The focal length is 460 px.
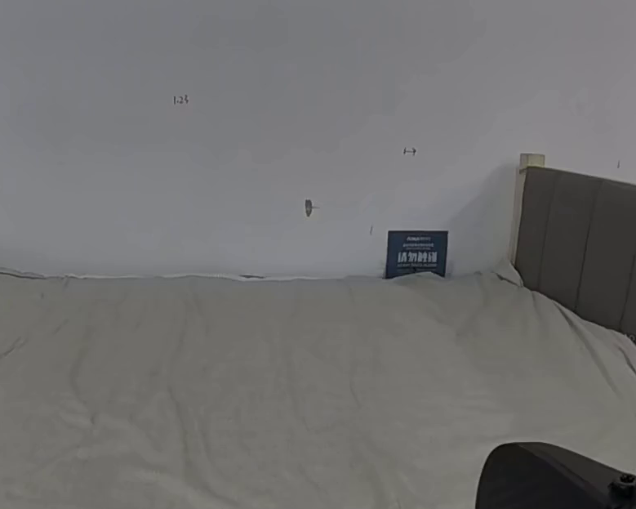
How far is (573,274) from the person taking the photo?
934 millimetres

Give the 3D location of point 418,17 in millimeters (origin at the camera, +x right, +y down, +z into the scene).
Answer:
(294, -623, 1136)

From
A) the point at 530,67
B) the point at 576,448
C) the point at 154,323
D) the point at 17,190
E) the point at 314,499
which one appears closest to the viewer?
the point at 314,499

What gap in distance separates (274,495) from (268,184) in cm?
87.2

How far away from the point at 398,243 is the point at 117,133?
0.82 metres

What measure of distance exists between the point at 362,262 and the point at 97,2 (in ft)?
3.34

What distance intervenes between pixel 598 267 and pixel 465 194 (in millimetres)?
487

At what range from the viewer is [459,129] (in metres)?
1.22

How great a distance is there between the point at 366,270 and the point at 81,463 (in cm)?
94.9

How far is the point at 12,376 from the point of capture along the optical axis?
58.3 centimetres

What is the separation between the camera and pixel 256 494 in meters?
0.45

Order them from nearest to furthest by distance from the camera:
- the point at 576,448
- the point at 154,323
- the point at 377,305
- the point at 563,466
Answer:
the point at 563,466 → the point at 576,448 → the point at 154,323 → the point at 377,305

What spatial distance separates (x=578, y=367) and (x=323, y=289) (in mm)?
607

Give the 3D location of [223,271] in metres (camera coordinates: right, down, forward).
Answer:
(-0.255, 0.048, 1.239)

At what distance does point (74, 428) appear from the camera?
50.1 centimetres

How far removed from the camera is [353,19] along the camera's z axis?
111.8 centimetres

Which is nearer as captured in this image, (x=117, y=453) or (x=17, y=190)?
(x=117, y=453)

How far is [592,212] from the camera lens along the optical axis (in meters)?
0.88

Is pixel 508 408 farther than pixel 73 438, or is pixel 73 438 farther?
pixel 508 408

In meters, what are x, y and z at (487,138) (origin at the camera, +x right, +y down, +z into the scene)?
(0.484, -0.313, 1.239)

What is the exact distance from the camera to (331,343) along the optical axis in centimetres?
81.7

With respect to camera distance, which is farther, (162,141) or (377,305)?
(162,141)

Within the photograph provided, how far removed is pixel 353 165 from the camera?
1.22 meters
